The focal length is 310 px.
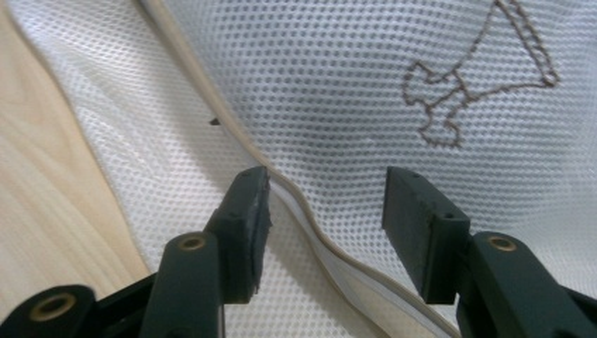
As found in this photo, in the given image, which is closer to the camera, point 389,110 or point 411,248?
point 411,248

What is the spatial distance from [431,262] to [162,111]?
0.545ft

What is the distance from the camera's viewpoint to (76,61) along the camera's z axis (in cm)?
18.2

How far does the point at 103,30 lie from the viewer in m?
0.189

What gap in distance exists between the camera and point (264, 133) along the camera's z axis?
12.7 centimetres

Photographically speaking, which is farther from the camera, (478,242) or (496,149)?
(496,149)

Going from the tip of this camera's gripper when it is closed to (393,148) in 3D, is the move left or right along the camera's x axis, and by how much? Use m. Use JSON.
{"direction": "right", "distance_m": 0.032}

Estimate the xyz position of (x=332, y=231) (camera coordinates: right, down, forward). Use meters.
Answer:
(0.016, 0.029, 0.139)

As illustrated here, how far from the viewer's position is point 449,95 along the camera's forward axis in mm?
139

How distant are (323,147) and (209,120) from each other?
0.249 ft

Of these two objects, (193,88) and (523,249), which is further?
(193,88)

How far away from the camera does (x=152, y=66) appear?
0.189 meters

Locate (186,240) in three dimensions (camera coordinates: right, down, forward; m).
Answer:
(-0.025, 0.016, 0.069)

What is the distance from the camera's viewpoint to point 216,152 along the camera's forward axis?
17.4cm

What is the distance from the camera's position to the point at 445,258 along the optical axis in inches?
2.88

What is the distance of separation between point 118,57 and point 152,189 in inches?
3.57

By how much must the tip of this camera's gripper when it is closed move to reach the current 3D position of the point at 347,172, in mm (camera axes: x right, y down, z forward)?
(13, -5, 25)

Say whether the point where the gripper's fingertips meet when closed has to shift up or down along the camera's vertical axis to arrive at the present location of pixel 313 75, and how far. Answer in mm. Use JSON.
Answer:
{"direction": "up", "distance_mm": 46}

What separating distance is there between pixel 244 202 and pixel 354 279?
0.319 ft

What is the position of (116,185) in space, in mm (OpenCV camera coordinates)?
(-98, 9, 164)

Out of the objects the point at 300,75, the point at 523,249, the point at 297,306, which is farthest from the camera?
the point at 297,306

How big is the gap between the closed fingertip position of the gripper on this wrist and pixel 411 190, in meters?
0.035

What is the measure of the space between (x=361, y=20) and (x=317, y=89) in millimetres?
33

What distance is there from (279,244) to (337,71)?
0.093 metres

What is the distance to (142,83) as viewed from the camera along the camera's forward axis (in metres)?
0.185

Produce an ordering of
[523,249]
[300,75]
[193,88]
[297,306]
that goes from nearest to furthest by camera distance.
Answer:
[523,249] → [300,75] → [297,306] → [193,88]

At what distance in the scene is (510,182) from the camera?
5.34 inches
